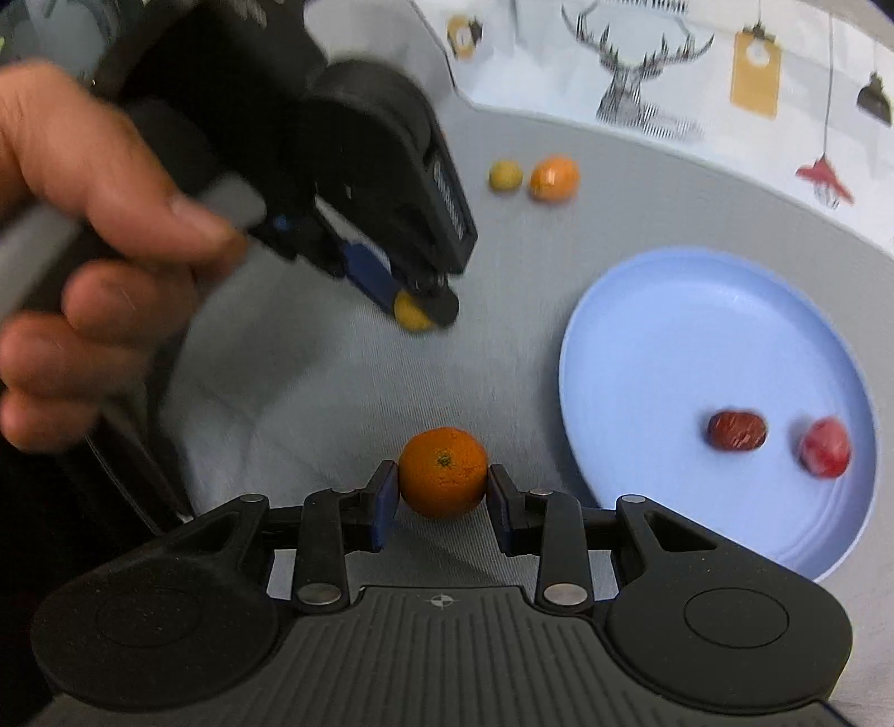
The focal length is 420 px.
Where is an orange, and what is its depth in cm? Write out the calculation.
Position in the image: (442, 468)
Edges: (443, 428), (443, 518)
Apparent size = 518 - 428 = 90 px
Physical size ≈ 3.2 cm
Depth = focal length × physical size / apparent size = 420 × 3.2 / 90 = 14.9 cm
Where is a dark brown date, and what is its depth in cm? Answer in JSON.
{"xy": [731, 430], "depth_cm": 16.5}
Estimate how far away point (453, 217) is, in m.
0.132
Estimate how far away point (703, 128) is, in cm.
33.2
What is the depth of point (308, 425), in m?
0.227
